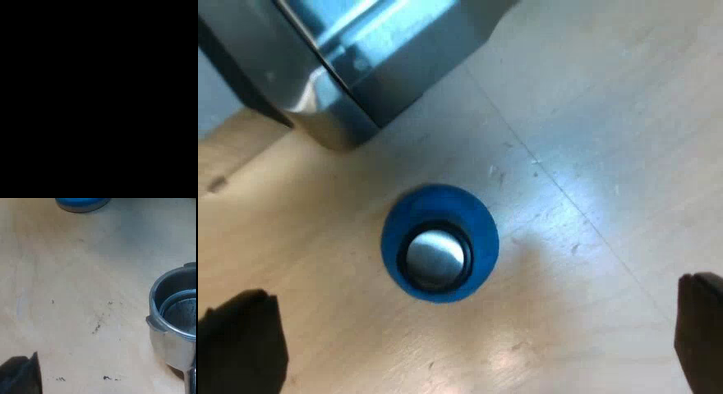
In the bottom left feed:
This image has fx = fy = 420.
Question: Tell me which of point 45,353 and point 147,211 is more distant from the lens. Answer in a sentence.
Answer: When point 45,353 and point 147,211 are compared by camera distance, the farther is point 147,211.

Question: Between point 147,211 and point 14,247, what's the distance? Give it in cm. A rough figure will do. Answer in a sentence.
Answer: The distance separating point 147,211 and point 14,247 is roughly 11 centimeters.

Question: Camera distance of point 151,239? Give it in cm. A rough figure will do. Answer in a sentence.
Answer: From the viewpoint of this photo, point 151,239 is 33 centimeters away.

Question: In this image, is point 51,331 over 10 centimeters away from the camera? Write 1 for yes and 0 for no.
Answer: 1

Question: whether point 14,247 is farther from the viewer than point 20,365
Write 1 for yes and 0 for no.
Answer: 1

Question: the camera and point 106,282 more than 20 centimeters apart? Write 1 for yes and 0 for no.
Answer: 1

Question: If you stretched a string from point 151,239 straight to point 20,365, how long would it be? Give it in cm. A rough figure will do. Answer in a sentence.
Answer: Point 20,365 lies at a distance from point 151,239 of about 24 centimeters.

